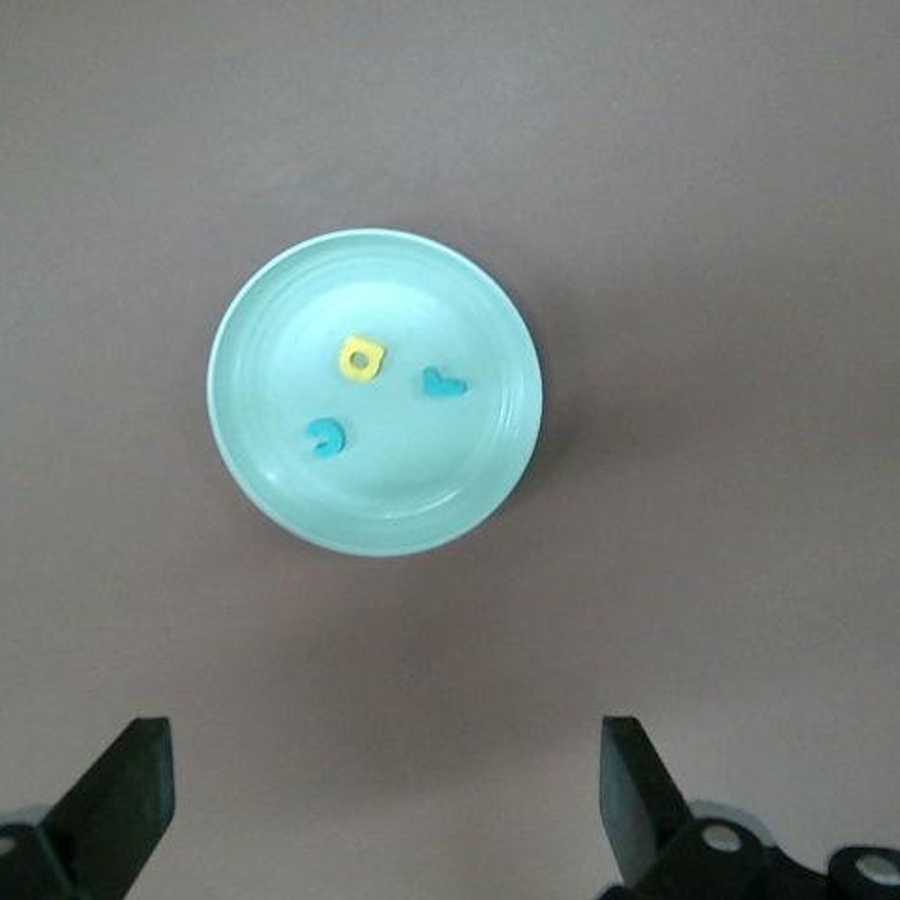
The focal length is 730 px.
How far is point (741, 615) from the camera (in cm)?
49.6
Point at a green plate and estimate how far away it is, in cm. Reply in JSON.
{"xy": [435, 450], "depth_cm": 45.7}
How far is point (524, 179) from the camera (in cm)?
41.5
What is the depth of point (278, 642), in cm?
50.6
